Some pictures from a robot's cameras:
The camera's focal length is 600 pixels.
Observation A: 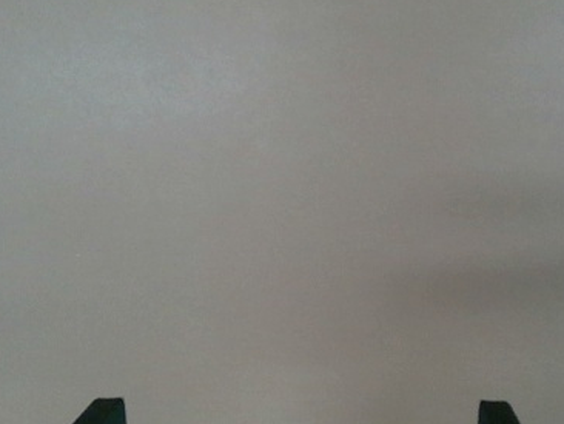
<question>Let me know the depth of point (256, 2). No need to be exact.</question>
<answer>61 cm.</answer>
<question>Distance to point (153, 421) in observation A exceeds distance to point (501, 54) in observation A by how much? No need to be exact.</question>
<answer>10 cm.</answer>
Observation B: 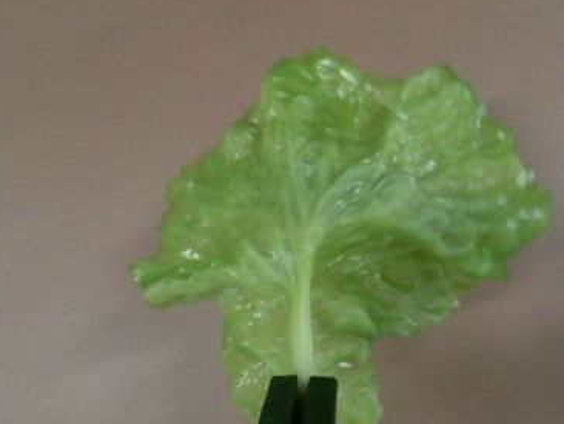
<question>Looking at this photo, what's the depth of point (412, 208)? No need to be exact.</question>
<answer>19 cm.</answer>
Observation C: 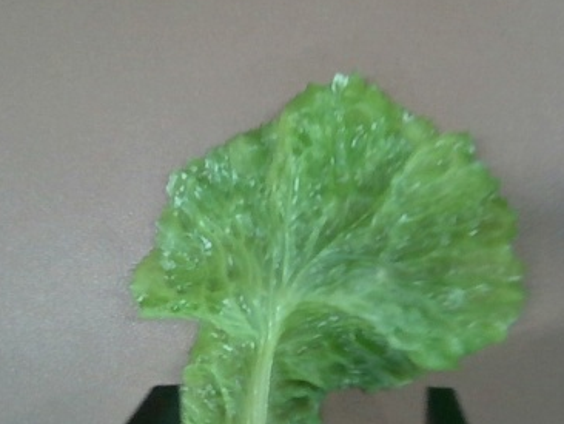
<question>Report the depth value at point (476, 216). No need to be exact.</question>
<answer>20 cm.</answer>
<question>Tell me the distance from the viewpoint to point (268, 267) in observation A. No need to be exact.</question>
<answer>65 cm.</answer>
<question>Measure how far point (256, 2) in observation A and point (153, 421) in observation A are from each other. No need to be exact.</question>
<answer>47 cm.</answer>
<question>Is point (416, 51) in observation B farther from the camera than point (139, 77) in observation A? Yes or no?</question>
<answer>No.</answer>
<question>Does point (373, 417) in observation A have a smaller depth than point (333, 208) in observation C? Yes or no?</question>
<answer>No.</answer>
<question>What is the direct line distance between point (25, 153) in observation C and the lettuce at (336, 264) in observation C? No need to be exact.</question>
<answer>13 cm.</answer>
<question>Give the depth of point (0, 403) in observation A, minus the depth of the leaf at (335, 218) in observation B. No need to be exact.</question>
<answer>51 cm.</answer>
